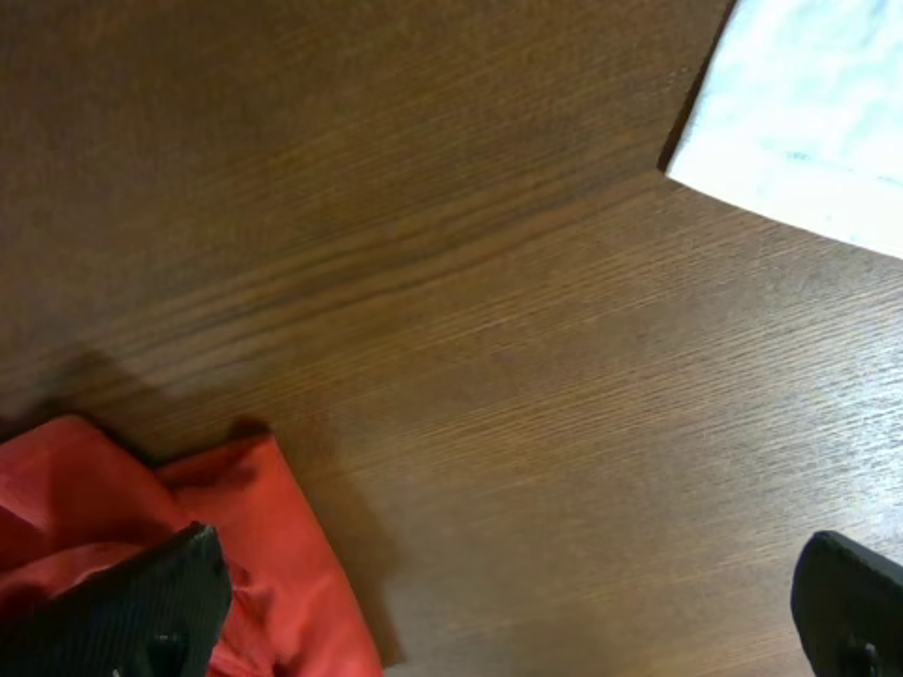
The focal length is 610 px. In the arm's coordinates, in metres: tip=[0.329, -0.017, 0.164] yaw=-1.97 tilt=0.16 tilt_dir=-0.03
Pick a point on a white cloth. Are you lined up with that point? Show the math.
White cloth: pixel (902, 125)
Where the gripper would land: (535, 305)
Error right in the picture ≈ 0.138 m
Error up in the picture ≈ 0.074 m
Picture right, in the arm's axes = (cos(yaw), sin(yaw)) = (cos(-1.97), sin(-1.97)) = (-0.389, -0.921)
Picture up, in the arm's axes = (-sin(yaw), cos(yaw)) = (0.921, -0.389)
Move = error right · picture right + error up · picture up = 0.138 · (-0.389, -0.921) + 0.074 · (0.921, -0.389) = (0.014, -0.156) m
Goal = tip + move = (0.329, -0.017) + (0.014, -0.156) = (0.343, -0.173) m
Distance to move = √(0.014² + (-0.156)²) = 0.157 m
Lined up (within 0.02 m)? 0.157 ≥ 0.02, so no
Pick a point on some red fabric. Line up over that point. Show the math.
Red fabric: pixel (32, 516)
Where the gripper would land: (535, 305)
Error right in the picture ≈ -0.224 m
Error up in the picture ≈ -0.095 m
Picture right, in the arm's axes = (cos(yaw), sin(yaw)) = (cos(-1.97), sin(-1.97)) = (-0.389, -0.921)
Picture up, in the arm's axes = (-sin(yaw), cos(yaw)) = (0.921, -0.389)
Move = error right · picture right + error up · picture up = -0.224 · (-0.389, -0.921) + (-0.095) · (0.921, -0.389) = (0.000, 0.243) m
Goal = tip + move = (0.329, -0.017) + (0.000, 0.243) = (0.329, 0.226) m
Distance to move = √(0.000² + 0.243²) = 0.243 m
Lined up already (within 0.02 m)? 0.243 ≥ 0.02, so no
